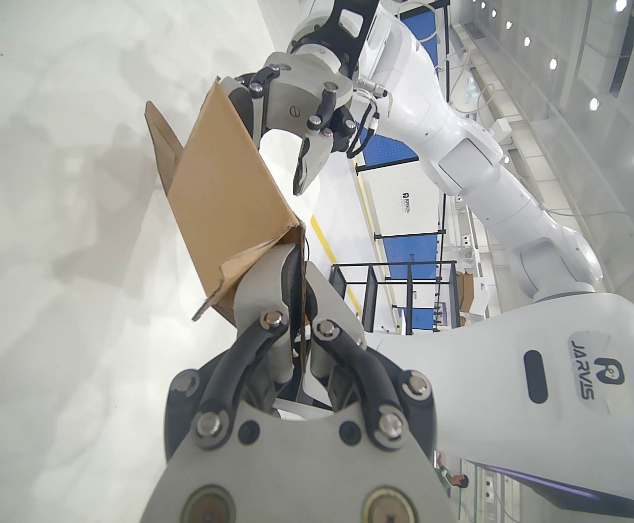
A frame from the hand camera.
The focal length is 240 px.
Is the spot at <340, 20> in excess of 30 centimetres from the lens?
No
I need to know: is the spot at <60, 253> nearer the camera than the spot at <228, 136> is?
No
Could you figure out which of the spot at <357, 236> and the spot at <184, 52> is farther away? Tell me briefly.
The spot at <357, 236>.
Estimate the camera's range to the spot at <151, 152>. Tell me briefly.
Around 24 centimetres.
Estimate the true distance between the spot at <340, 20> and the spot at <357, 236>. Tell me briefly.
Estimated: 310 centimetres.
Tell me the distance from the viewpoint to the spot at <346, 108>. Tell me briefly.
The camera is 18 centimetres from the spot at <346, 108>.
